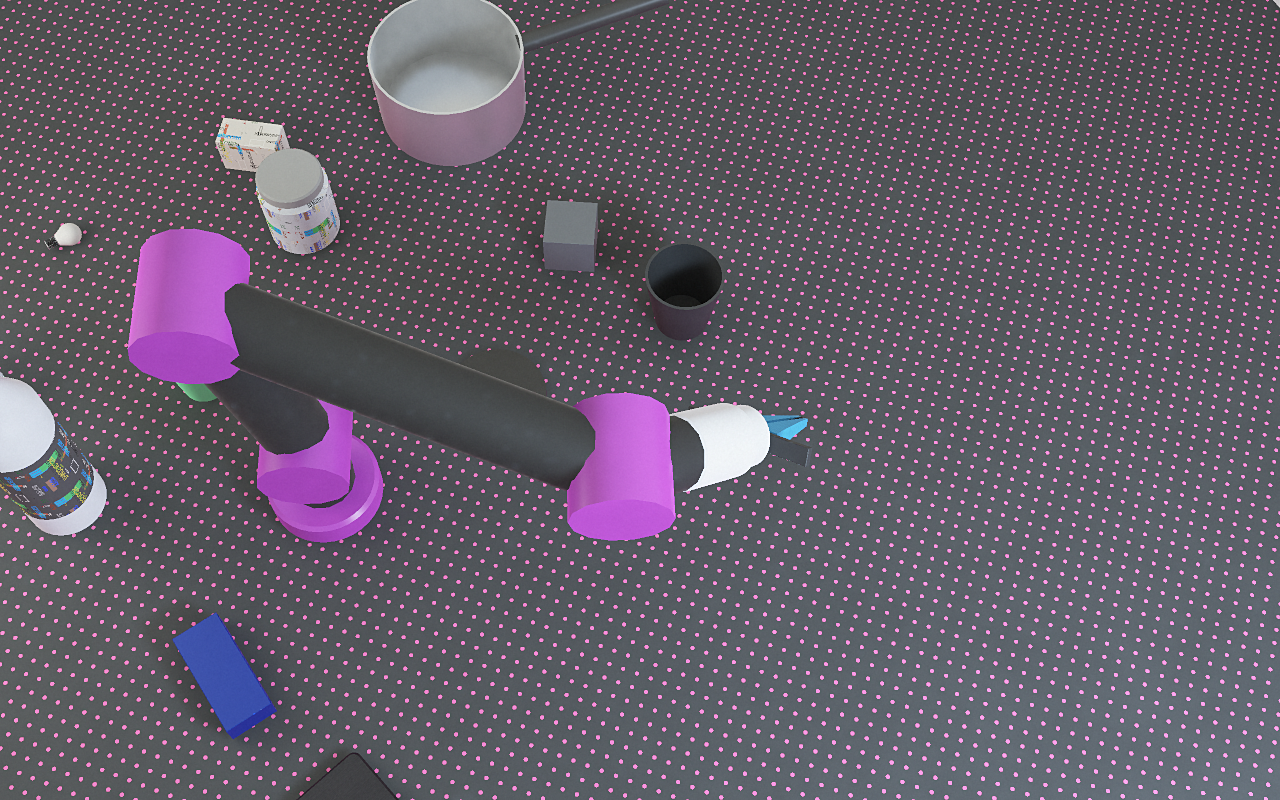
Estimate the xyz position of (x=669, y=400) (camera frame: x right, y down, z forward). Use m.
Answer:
(0.030, 0.001, 1.500)

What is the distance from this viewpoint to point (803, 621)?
4.574ft

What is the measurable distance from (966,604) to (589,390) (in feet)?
1.43

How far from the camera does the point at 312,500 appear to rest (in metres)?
1.35

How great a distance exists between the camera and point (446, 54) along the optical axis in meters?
1.70

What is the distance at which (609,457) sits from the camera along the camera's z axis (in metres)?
1.11

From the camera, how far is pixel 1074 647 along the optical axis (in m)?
1.39

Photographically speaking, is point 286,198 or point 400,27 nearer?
point 286,198

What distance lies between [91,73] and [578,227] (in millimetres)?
622

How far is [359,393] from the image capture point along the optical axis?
1.11 m

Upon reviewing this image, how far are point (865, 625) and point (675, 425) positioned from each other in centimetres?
34.8

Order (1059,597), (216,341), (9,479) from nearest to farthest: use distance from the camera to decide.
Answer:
(216,341) → (9,479) → (1059,597)

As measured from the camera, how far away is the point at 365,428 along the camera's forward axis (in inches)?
58.27

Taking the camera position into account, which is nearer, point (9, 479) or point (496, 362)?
point (9, 479)

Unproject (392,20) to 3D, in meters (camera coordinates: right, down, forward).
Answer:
(-0.275, -0.422, 1.614)

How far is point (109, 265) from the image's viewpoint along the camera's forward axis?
156.4cm

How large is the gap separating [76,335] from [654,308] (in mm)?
608
